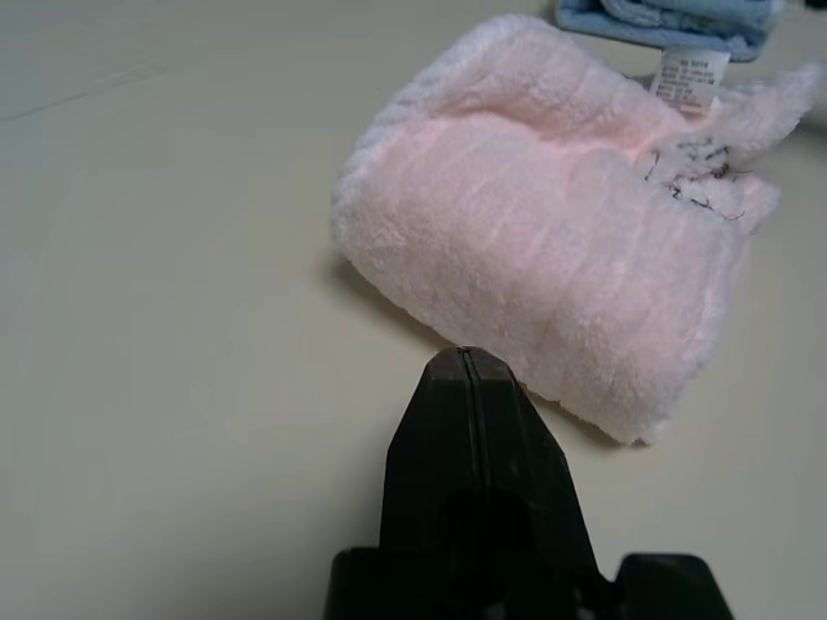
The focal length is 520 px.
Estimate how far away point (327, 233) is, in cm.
24.0
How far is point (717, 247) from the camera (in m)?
0.170
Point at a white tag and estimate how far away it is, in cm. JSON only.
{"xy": [690, 74], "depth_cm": 22.0}
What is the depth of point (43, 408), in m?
0.176
